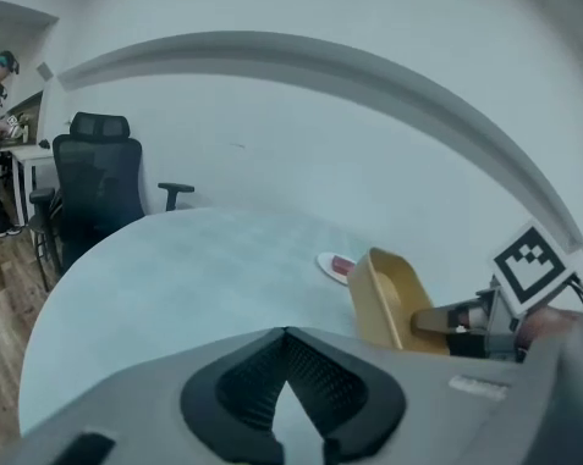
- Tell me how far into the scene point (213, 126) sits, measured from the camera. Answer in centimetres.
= 82.5
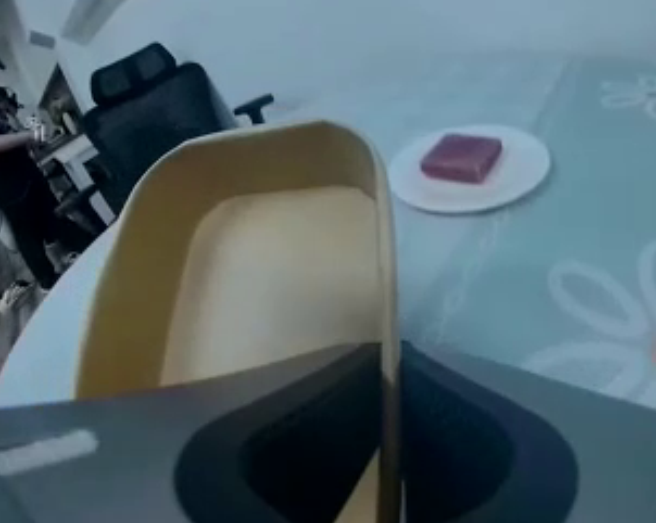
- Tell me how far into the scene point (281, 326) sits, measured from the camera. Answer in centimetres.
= 15.4
